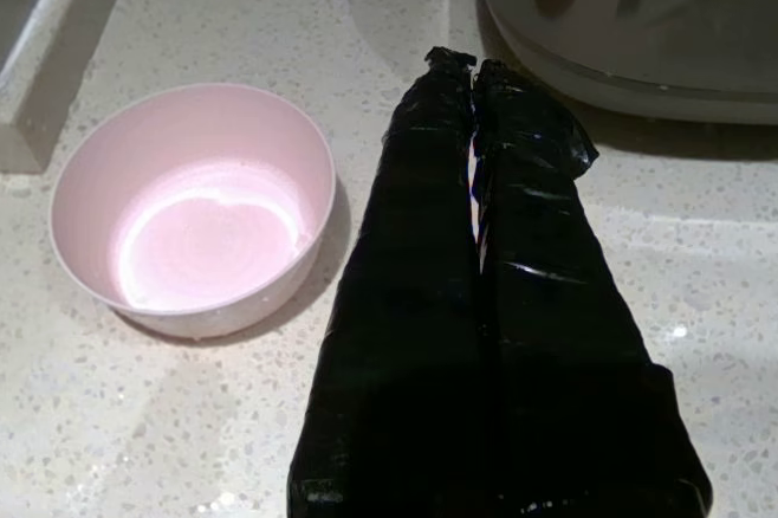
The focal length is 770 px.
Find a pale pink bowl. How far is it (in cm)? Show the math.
Position in the image: (198, 182)
Opposite edges: (149, 327), (232, 84)
Size in the image = sqrt((232 - 149)^2 + (327 - 84)^2) = 257 px
Actual size: about 11.6 cm
Distance = focal length * actual size / size in the image = 770 * 11.6 / 257 = 34.8 cm
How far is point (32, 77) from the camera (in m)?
0.37
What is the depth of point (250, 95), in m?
0.36
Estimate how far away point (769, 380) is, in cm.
31.5
